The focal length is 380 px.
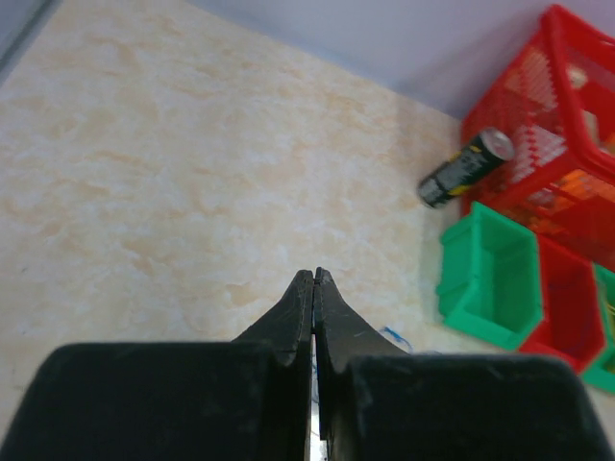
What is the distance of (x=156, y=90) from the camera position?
20.24 inches

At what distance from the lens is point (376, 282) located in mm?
521

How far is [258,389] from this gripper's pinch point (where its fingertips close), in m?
0.11

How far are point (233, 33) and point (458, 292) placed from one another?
0.54 metres

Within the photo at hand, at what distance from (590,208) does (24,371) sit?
0.68m

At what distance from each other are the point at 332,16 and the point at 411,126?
0.768ft

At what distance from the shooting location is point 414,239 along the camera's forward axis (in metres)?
0.58

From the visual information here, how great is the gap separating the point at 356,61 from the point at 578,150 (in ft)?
1.35

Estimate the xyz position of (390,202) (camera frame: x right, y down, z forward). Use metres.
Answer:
(0.124, -0.046, 0.595)

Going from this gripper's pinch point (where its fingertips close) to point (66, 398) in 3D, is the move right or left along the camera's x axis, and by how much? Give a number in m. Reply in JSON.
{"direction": "left", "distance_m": 0.022}

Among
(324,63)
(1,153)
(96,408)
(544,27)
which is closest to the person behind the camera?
(96,408)

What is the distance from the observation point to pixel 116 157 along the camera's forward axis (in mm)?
453

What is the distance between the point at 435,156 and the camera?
0.69 m

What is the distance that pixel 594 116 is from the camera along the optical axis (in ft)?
2.05

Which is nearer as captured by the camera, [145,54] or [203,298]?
[203,298]

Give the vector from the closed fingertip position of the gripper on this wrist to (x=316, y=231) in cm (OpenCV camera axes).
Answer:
(0.5, -1.8, 36.9)

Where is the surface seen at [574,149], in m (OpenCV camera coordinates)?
(0.300, -0.094, 0.426)

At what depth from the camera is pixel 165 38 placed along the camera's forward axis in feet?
1.83

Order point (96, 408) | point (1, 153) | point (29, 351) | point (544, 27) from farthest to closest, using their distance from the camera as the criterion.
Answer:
point (544, 27) > point (1, 153) > point (29, 351) > point (96, 408)

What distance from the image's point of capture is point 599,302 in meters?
0.56

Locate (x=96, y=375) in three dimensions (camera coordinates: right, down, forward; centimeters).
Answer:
(-1.9, 1.3, 3.2)

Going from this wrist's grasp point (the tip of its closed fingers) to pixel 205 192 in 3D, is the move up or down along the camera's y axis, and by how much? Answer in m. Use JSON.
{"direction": "up", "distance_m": 0.068}

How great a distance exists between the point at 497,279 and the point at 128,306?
533mm

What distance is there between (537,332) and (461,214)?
223mm

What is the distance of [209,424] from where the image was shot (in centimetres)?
3.0

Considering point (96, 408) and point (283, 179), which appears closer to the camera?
point (96, 408)

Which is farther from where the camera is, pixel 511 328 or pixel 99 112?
pixel 511 328
